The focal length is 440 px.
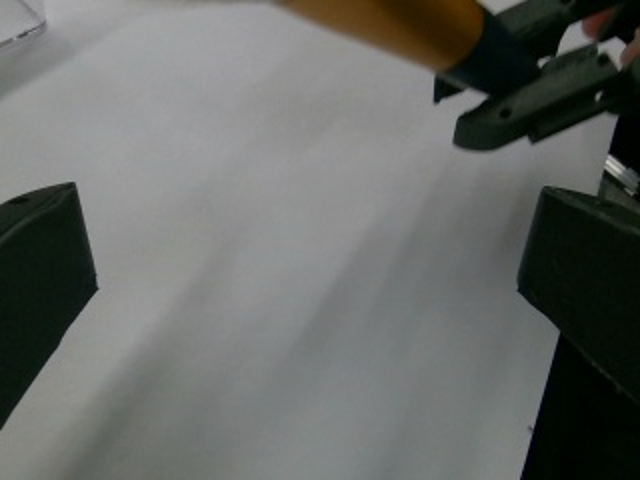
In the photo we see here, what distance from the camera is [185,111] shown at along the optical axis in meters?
0.209

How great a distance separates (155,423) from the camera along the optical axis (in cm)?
15.0

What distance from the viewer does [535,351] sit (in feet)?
0.790

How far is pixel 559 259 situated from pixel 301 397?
0.402 ft

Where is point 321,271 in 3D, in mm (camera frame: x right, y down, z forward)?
(0, 14, 204)

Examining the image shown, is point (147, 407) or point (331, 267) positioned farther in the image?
point (331, 267)

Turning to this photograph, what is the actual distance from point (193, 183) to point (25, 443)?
11.8 centimetres

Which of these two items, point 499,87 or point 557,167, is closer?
point 499,87

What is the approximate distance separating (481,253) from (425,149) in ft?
0.229

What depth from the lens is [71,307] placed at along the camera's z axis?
7.7 centimetres

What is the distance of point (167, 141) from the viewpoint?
19.8 cm

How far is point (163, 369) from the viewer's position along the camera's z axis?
0.520 ft

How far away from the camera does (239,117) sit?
0.726 ft

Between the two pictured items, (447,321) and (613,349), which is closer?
(613,349)

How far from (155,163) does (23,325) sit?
13.9 cm

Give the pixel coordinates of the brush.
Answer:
[399, 25]

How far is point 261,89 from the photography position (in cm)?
23.5

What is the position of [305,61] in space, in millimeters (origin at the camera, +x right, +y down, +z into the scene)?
(-9, -106, 257)
